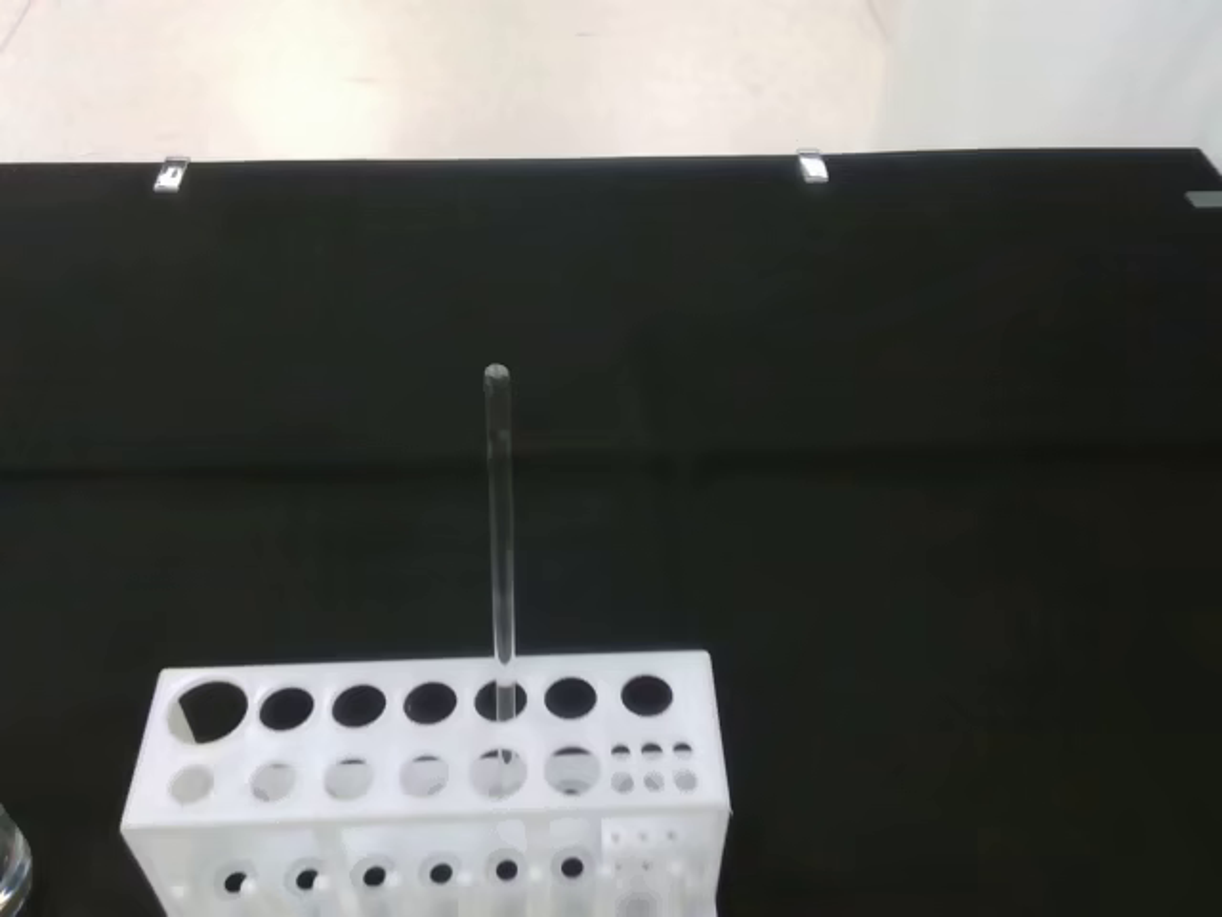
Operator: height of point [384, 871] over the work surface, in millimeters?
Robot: approximately 0 millimetres
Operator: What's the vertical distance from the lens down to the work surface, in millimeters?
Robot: approximately 495 millimetres
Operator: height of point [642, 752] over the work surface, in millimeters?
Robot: approximately 87 millimetres
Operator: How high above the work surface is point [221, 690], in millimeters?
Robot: approximately 75 millimetres
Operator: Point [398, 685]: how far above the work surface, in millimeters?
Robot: approximately 88 millimetres
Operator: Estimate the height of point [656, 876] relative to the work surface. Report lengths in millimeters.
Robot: approximately 20 millimetres
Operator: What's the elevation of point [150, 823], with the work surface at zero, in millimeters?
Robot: approximately 87 millimetres
